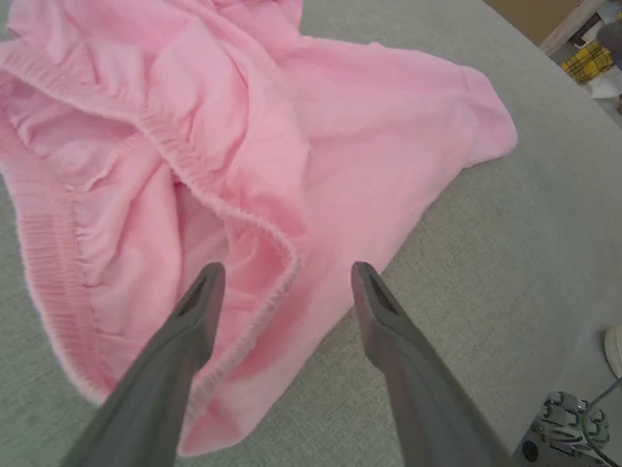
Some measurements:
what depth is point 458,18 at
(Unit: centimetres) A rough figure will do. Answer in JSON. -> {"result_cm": 37}
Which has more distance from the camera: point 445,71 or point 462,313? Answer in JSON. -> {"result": "point 445,71"}
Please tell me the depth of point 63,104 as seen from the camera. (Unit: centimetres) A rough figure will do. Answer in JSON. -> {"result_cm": 14}
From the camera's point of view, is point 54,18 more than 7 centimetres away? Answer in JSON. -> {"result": true}
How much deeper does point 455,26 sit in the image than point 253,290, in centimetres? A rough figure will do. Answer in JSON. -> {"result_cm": 22}
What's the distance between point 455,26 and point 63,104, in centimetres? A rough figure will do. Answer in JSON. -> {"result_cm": 39}
